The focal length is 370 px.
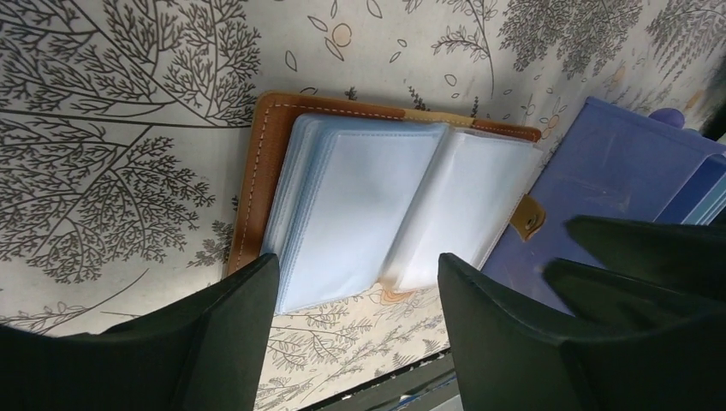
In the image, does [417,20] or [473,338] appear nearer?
[473,338]

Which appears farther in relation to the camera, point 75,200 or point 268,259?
point 268,259

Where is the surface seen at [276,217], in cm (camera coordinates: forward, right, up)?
(13.4, -3.2, -0.3)

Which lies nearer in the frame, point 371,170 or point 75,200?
point 75,200

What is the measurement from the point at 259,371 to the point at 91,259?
2.57 inches

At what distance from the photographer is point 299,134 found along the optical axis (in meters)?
0.118

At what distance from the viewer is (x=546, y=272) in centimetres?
17.8

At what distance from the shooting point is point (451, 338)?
126 millimetres

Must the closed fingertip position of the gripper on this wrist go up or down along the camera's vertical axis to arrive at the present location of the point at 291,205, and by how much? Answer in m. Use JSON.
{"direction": "up", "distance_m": 0.020}

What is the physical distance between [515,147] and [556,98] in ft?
0.225

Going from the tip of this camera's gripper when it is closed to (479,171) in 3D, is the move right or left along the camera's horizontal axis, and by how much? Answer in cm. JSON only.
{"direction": "right", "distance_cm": 5.3}

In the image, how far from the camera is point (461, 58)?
15.5 centimetres

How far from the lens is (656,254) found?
0.184 meters

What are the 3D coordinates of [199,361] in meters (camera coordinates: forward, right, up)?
(0.077, -0.035, -0.032)

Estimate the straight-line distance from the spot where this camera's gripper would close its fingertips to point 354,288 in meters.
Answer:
0.037

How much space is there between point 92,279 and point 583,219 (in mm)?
225

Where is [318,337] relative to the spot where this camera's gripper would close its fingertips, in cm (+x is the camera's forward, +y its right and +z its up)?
(7.0, -2.5, -5.8)

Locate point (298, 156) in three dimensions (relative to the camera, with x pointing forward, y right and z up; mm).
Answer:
(120, -22, 17)

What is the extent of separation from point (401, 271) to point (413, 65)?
96 millimetres

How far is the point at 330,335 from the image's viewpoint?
0.740ft

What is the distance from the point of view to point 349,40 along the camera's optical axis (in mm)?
123

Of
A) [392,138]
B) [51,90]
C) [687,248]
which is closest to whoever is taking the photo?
[51,90]

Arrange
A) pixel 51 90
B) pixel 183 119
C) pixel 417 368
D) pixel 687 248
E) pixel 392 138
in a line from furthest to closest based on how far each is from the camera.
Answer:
pixel 417 368
pixel 687 248
pixel 392 138
pixel 183 119
pixel 51 90

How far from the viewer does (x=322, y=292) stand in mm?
166

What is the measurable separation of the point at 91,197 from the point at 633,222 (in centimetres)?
23.4

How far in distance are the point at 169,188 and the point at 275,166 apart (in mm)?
34

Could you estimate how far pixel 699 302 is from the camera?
14.2cm
